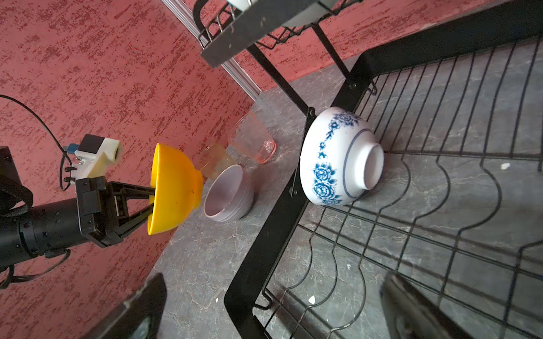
> Which lies at a shorter distance from the camera: the point at x=132, y=244 or the point at x=443, y=101?
The point at x=443, y=101.
> Not the pixel distance, the real one: how far is the point at x=405, y=16 from the point at x=443, y=101? I need it in centimeters. No need to be exact.
26 centimetres.
> i need the depth for the point at x=343, y=172
I need it in centimeters. No need to be exact.
23 centimetres.
> Of the two, the point at x=81, y=215 and the point at x=118, y=87, which is closest to the camera?
The point at x=81, y=215.
> Which one is closer up, the point at x=405, y=16 or the point at x=423, y=56?
The point at x=423, y=56.
> In three-dimensional space, how far apart are the point at x=343, y=172 and the point at x=423, y=56? I need it in centimeters. No need to be exact.
22 centimetres.
